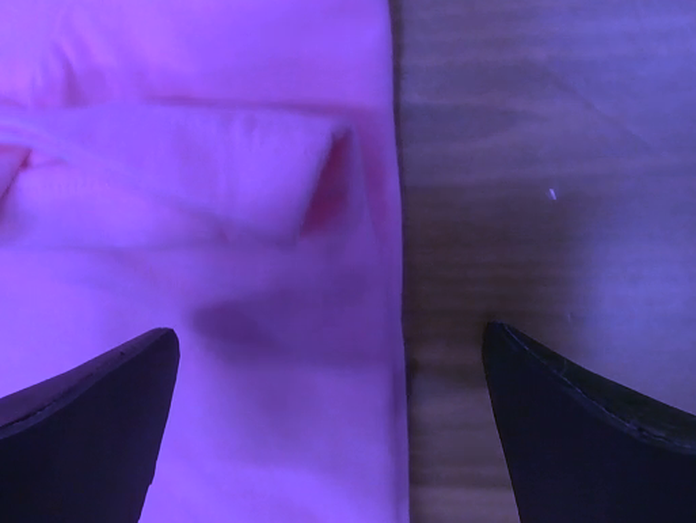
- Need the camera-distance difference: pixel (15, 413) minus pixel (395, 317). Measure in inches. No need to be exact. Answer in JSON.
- {"estimate_in": -3}
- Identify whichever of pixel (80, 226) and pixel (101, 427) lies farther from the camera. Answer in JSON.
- {"estimate": "pixel (80, 226)"}
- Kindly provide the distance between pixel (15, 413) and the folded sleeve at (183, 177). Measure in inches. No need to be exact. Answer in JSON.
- {"estimate_in": 3}
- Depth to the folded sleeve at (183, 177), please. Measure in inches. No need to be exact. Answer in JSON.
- {"estimate_in": 5}
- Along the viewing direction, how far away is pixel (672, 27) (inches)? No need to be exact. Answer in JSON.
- {"estimate_in": 5}
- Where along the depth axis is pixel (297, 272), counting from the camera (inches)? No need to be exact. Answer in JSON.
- {"estimate_in": 6}
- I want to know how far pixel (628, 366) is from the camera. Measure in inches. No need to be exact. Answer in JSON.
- {"estimate_in": 6}
